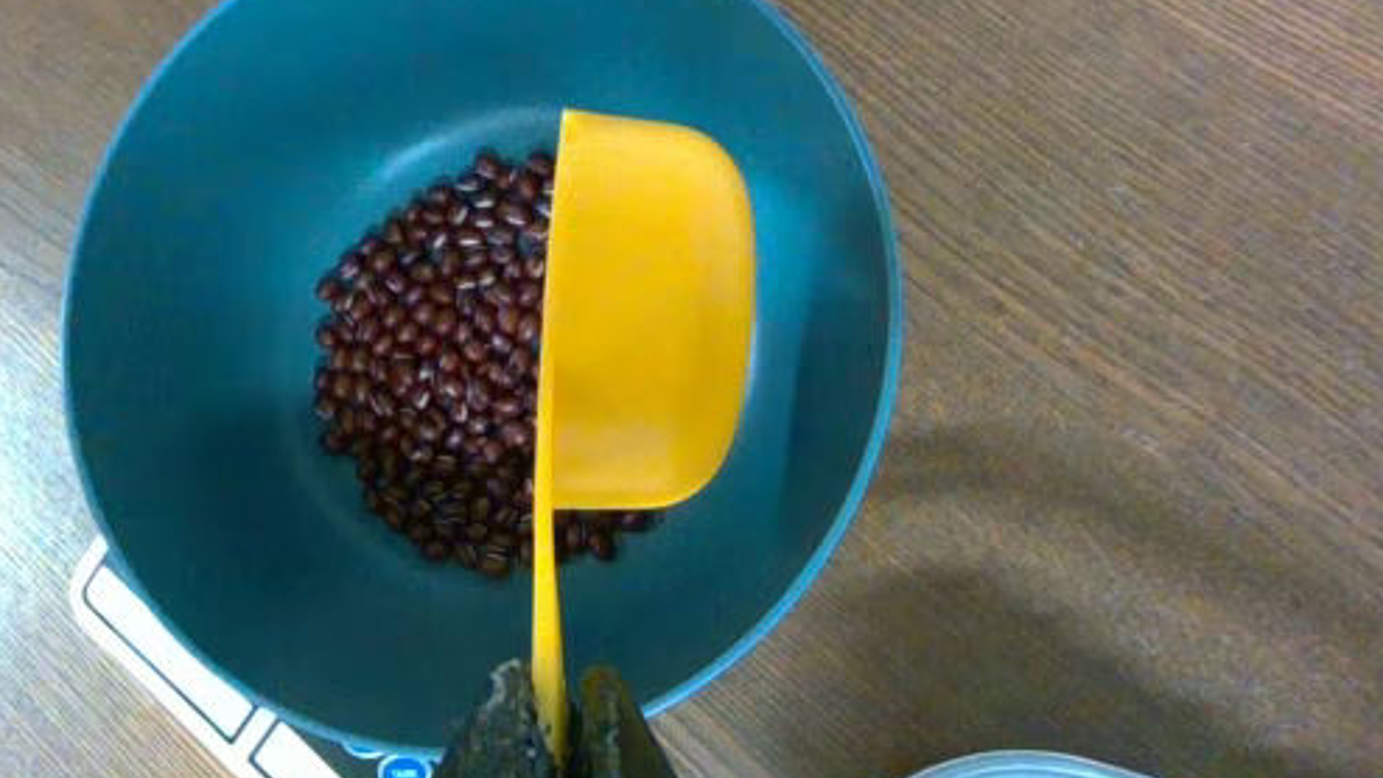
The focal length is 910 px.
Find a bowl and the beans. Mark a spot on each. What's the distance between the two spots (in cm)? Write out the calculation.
Bowl: pixel (174, 208), depth ≈ 20.7 cm
Beans: pixel (415, 407), depth ≈ 23.6 cm
Difference across the image ≈ 6.8 cm
Depth difference = 23.6 − 20.7 = 2.9 cm
Distance = √(difference across the image² + depth difference²) = √(6.8² + 2.9²) = 7.4 cm
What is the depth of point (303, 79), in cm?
21.3
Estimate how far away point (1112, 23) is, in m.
0.260
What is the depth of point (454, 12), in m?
0.209
